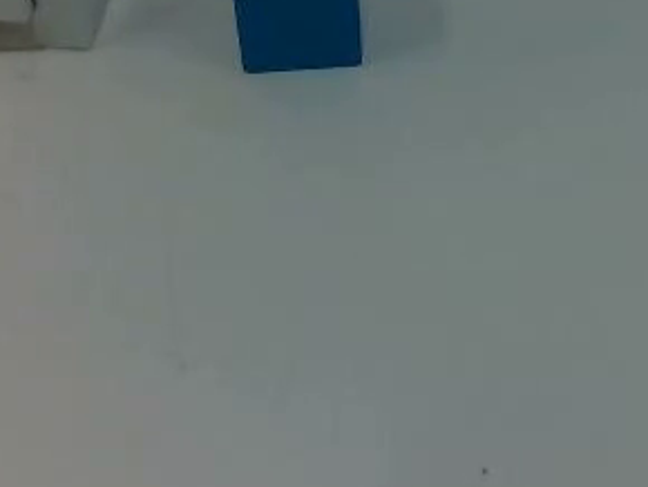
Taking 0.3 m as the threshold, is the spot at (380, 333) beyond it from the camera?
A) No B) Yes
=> B) Yes
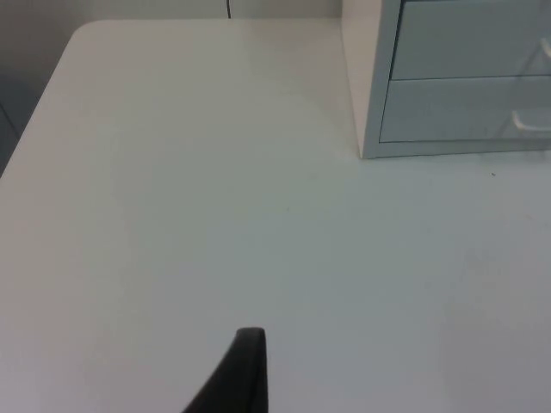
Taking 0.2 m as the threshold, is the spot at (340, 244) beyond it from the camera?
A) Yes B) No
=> A) Yes
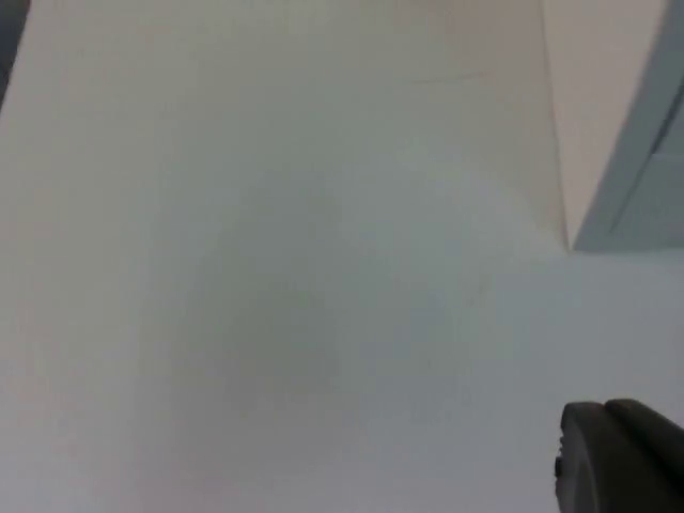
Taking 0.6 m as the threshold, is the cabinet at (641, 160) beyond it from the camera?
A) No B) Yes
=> A) No
